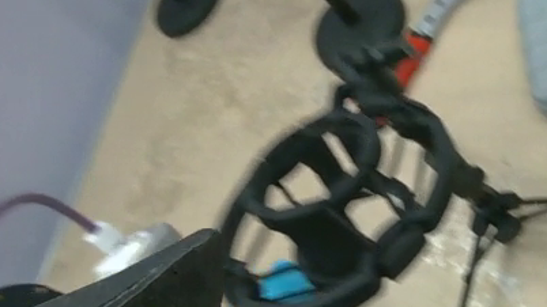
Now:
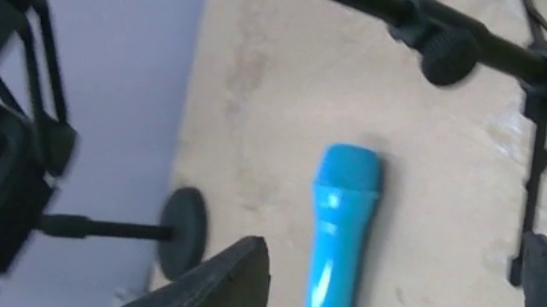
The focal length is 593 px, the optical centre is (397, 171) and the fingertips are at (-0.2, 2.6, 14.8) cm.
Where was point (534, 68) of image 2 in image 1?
[483, 196]
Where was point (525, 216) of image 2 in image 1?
[463, 301]
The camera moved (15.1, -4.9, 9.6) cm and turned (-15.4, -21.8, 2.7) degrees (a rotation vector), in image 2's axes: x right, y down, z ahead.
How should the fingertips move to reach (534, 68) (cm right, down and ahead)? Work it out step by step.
Match in image 1: (483, 196)
Lens distortion: small
With the camera's turn undone = (483, 196) rotated by (15.4, 21.8, -2.7) degrees = (745, 13)
Disparity in x = 745 - 534 = 211 px
Pixels from centre = 745 - 397 = 348 px
Depth = (focal length * move right - pixels from centre * move ahead) / disparity = (593 * 15.1 - 348 * 9.6) / 211 = (8954.3 - 3340.8) / 211 = 5613.5 / 211 = 26.6 cm
Right of the camera = (x - centre x) * depth / focal length = (534 - 397) * 26.6 / 593 = 6.1 cm
Down from the camera = (y - centre y) * depth / focal length = (68 - 171) * 26.6 / 593 = -4.6 cm
From the fingertips = (right, down, depth) - fingertips = (6.1, -4.6, 26.6) - (-0.2, 2.6, 14.8) = (6.3, -7.2, 11.8) cm
Would the fingertips close on that exact spot? no
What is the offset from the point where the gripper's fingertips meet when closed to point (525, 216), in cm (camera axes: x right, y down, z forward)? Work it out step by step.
Match in image 1: (463, 301)
Lens distortion: small
With the camera's turn undone = (463, 301) rotated by (15.4, 21.8, -2.7) degrees = (714, 134)
Disparity in x = 714 - 525 = 189 px
Pixels from centre = 714 - 397 = 317 px
Depth = (focal length * move right - pixels from centre * move ahead) / disparity = (593 * 15.1 - 317 * 9.6) / 189 = (8954.3 - 3043.2) / 189 = 5911.1 / 189 = 31.3 cm
Right of the camera = (x - centre x) * depth / focal length = (525 - 397) * 31.3 / 593 = 6.8 cm
Down from the camera = (y - centre y) * depth / focal length = (216 - 171) * 31.3 / 593 = 2.4 cm
From the fingertips = (right, down, depth) - fingertips = (6.8, 2.4, 31.3) - (-0.2, 2.6, 14.8) = (7.0, -0.2, 16.5) cm
Would the fingertips close on that exact spot? no
